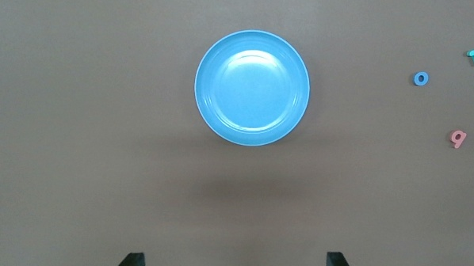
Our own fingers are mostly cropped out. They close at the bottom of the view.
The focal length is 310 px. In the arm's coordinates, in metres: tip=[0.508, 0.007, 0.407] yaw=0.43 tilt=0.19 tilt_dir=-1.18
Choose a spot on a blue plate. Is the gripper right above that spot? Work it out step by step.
Blue plate: pixel (252, 83)
Spot straight below the gripper: (251, 116)
Offset right in the image ≈ 0.003 m
Offset up in the image ≈ 0.058 m
Image right, in the arm's axes = (cos(yaw), sin(yaw)) = (cos(0.43), sin(0.43)) = (0.909, 0.417)
Image up, in the arm's axes = (-sin(yaw), cos(yaw)) = (-0.417, 0.909)
Move = offset right × image right + offset up × image up = 0.003 × (0.909, 0.417) + 0.058 × (-0.417, 0.909) = (-0.021, 0.054) m
Goal = tip + move = (0.508, 0.007) + (-0.021, 0.054) = (0.487, 0.061) m
Length of the move = √((-0.021)² + 0.054²) = 0.058 m
Lined up (within 0.02 m)? 0.058 ≥ 0.02, so no
